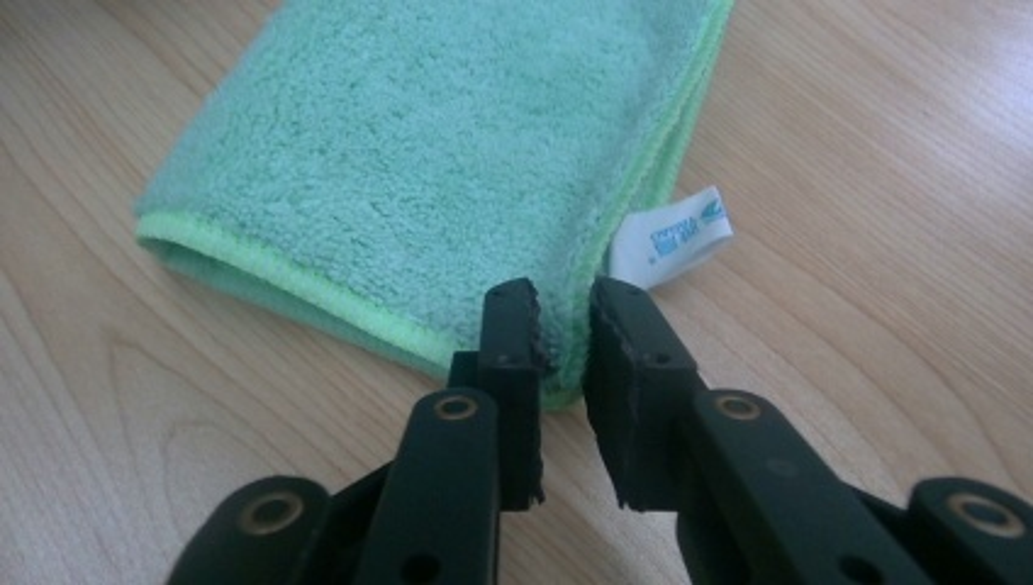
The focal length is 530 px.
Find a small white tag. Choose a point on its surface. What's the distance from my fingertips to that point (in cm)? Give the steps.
Where the fingertips would meet: at (557, 332), depth: about 11.2 cm
Small white tag: at (668, 237), depth: about 11.4 cm
Ahead = object depth - fingertip depth = 11.4 - 11.2 = 0.2 cm
Right of the fingertips: about 2.4 cm
Down from the fingertips: about -2.0 cm
Total distance = sqrt(ahead^2 + right^2 + down^2) = sqrt(0.2^2 + 2.4^2 + (-2.0)^2) = 3.1 cm
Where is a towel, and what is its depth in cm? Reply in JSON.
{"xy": [425, 147], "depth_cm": 13.9}
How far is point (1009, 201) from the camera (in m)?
0.145
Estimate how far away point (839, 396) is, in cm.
12.4
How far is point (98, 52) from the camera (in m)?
0.164
